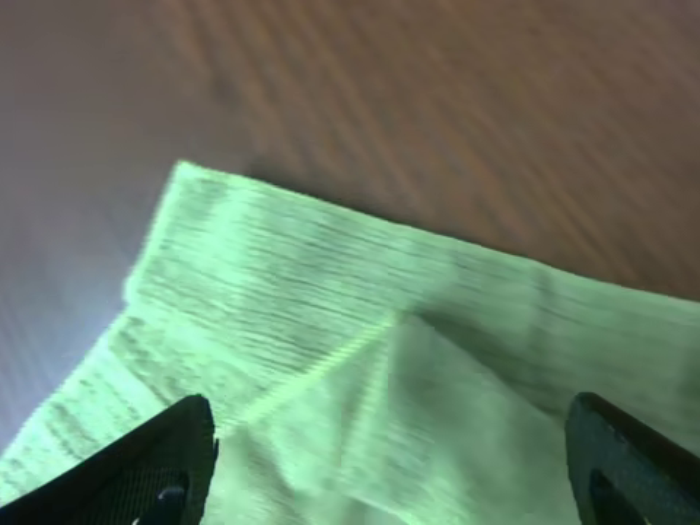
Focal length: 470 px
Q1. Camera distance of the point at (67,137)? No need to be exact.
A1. Estimated at 24 cm.

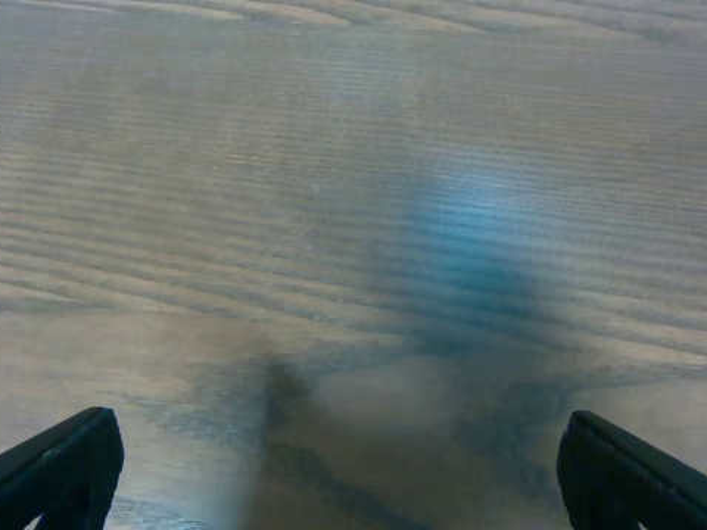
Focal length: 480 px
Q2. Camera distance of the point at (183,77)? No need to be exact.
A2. Estimated at 25 cm.

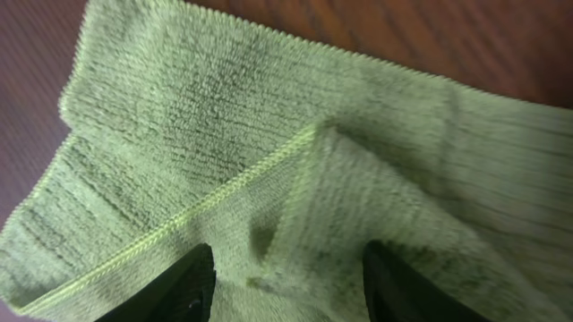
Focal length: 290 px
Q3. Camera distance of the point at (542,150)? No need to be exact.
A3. Estimated at 11 cm.

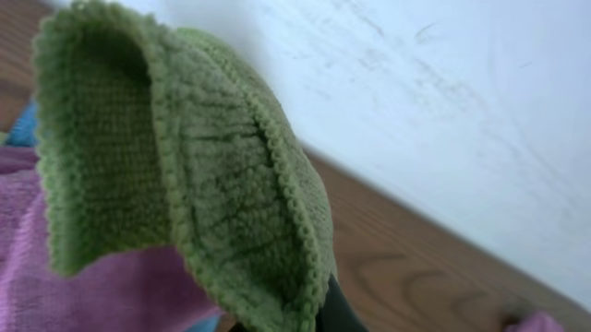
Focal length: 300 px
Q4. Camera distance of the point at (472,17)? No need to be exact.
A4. Estimated at 22 cm.

